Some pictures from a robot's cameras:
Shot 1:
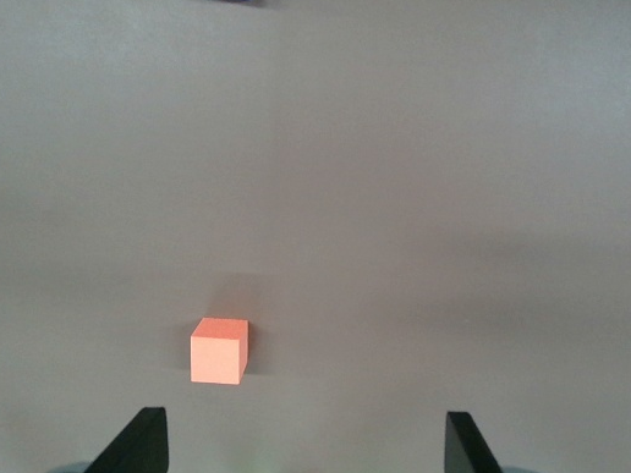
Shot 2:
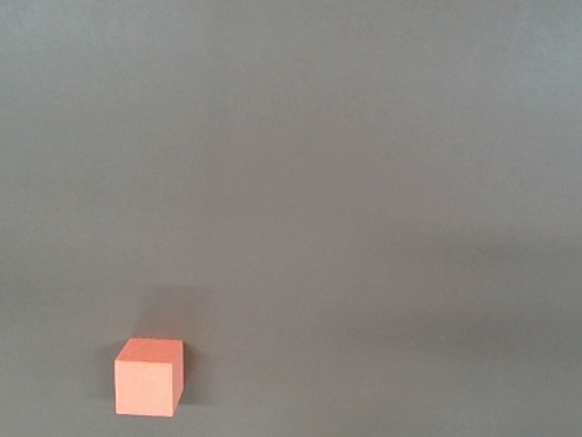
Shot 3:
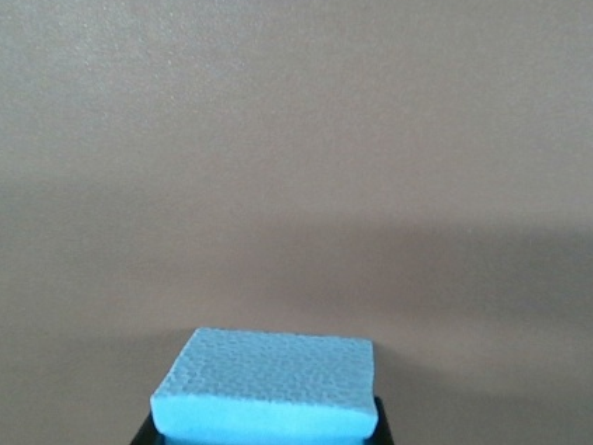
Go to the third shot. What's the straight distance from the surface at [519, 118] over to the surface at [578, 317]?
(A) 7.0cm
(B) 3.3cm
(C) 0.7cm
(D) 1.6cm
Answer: A
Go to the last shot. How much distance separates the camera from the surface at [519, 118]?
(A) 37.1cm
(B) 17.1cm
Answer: B
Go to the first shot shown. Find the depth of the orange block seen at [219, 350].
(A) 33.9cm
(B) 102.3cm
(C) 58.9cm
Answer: C
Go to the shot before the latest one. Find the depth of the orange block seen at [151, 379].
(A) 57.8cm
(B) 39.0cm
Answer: A
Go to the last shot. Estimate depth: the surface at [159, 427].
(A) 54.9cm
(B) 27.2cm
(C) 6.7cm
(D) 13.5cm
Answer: D
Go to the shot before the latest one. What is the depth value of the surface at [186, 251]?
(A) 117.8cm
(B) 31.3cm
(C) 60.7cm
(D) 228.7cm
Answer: C
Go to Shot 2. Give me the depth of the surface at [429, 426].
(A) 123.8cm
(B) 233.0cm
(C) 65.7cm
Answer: C
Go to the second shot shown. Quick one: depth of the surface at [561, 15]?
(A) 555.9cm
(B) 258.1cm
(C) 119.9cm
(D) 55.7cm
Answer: D
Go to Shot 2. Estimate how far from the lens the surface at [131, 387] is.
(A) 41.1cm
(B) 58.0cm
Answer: B
